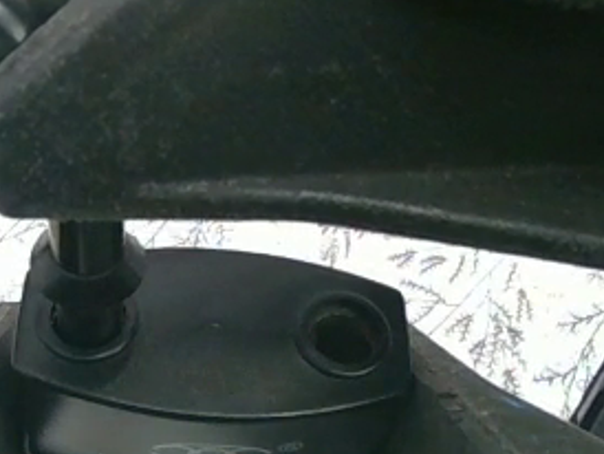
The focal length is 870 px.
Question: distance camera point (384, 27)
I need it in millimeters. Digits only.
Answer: 70

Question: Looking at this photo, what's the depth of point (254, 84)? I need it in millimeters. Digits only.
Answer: 71

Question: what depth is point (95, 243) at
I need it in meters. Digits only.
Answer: 0.095

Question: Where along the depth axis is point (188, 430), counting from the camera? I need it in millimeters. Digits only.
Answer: 106

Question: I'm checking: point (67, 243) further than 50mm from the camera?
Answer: Yes.

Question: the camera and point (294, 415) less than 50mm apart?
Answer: No.

